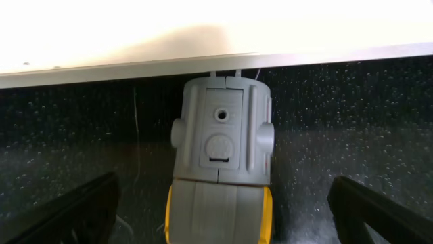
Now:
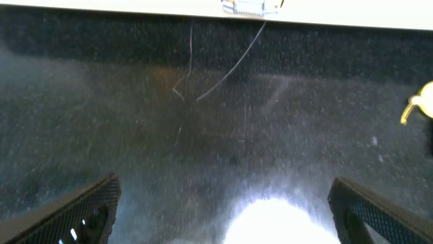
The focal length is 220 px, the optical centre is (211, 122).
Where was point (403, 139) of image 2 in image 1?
out of view
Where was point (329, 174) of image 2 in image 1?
out of view
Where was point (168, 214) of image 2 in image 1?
out of view
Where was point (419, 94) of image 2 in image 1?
out of view
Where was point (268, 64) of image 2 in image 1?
[285, 131]
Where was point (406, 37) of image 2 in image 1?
out of view
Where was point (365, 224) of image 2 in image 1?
on the gripper
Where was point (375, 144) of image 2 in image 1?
out of view
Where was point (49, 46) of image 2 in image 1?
out of view
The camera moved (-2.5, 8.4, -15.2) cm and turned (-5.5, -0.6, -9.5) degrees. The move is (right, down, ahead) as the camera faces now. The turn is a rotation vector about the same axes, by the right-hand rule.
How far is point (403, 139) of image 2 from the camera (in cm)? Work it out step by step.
Same point in image 1: out of view, so can't triangulate
Depth: about 28.6 cm
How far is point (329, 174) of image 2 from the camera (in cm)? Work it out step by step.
Same point in image 1: out of view, so can't triangulate
Depth: about 28.5 cm
